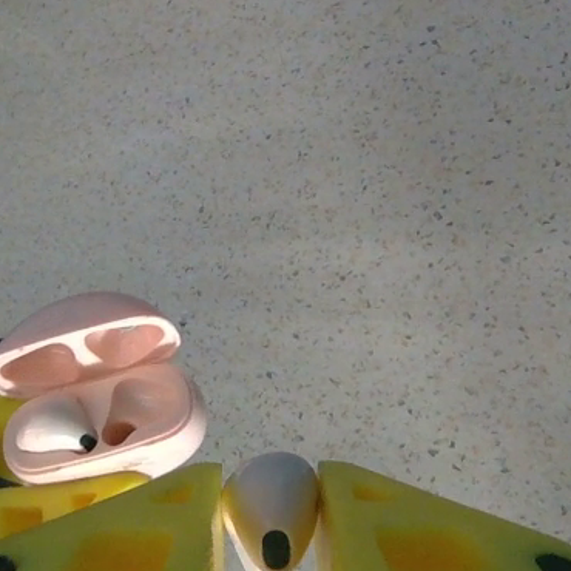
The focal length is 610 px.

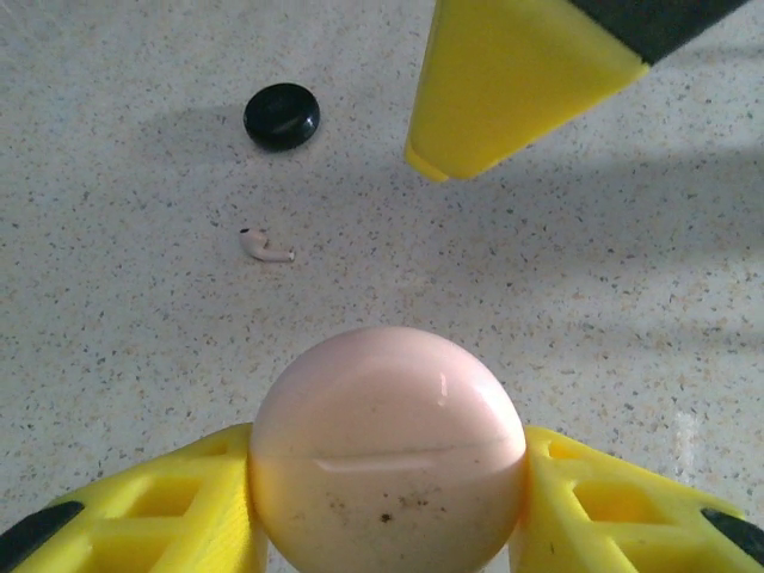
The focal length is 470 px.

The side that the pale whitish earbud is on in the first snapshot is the left.
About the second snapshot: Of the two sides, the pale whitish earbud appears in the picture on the left.
